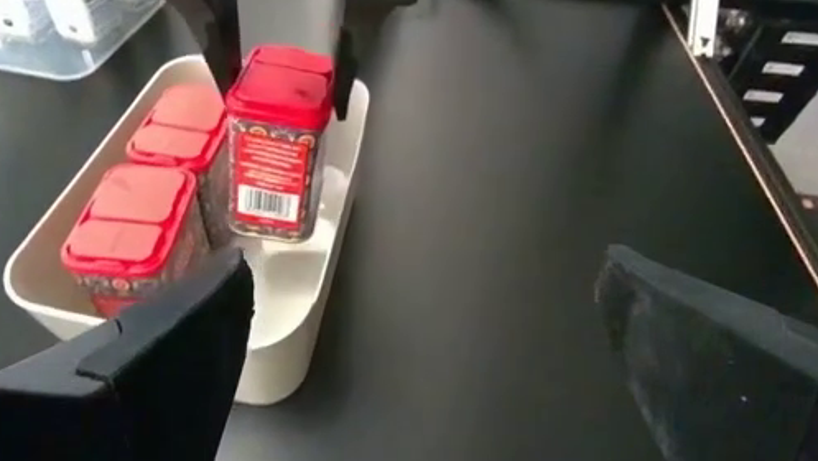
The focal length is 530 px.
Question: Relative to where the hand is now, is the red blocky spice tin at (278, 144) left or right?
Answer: Left.

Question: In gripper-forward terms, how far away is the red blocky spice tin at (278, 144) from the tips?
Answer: Approximately 5.7 inches.

